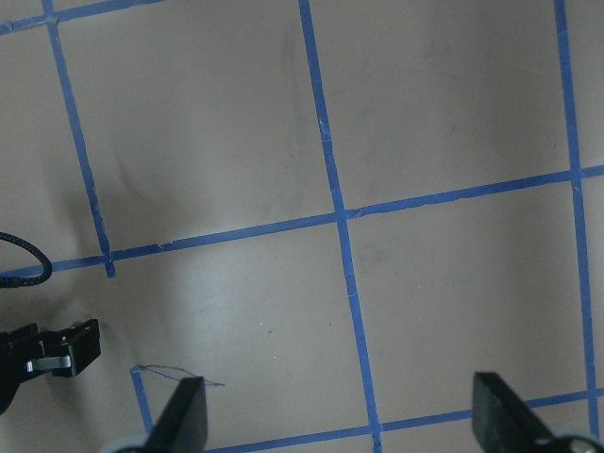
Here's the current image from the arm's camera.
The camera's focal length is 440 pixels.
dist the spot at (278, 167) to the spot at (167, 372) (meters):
0.25
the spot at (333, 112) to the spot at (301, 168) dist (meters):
0.06
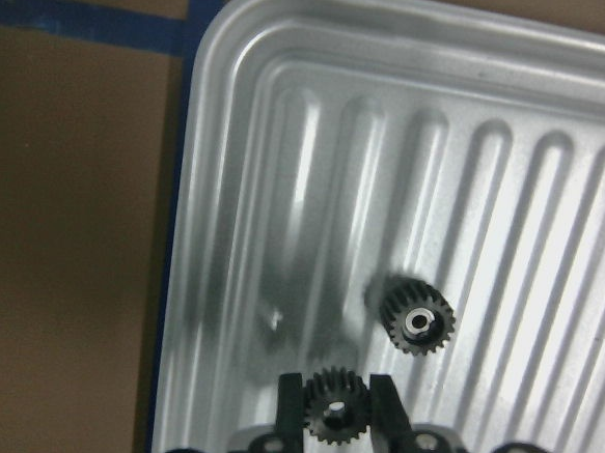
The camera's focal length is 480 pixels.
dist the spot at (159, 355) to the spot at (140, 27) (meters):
0.10
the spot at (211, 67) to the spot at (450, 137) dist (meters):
0.07
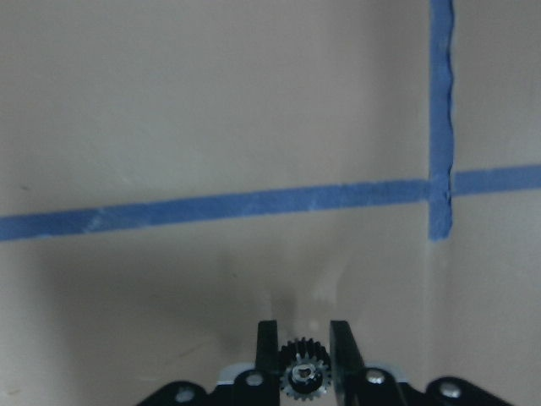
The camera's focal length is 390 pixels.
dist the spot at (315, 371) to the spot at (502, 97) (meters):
0.14
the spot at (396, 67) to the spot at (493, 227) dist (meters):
0.09
